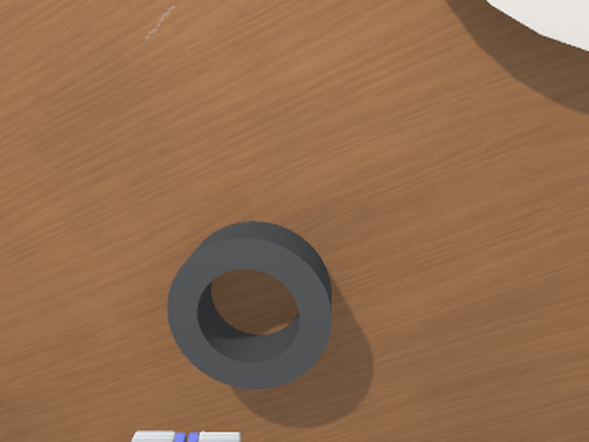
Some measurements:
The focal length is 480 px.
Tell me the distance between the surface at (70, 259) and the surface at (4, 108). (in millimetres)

I get 54mm.

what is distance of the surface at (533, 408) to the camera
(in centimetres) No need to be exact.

Roughly 17cm.

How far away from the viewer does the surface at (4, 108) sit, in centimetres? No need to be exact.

Approximately 15cm.

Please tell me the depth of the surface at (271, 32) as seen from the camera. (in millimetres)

About 144mm from the camera.

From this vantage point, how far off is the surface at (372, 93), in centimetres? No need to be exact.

I'd say 15cm.

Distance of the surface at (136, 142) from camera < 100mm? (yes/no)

No

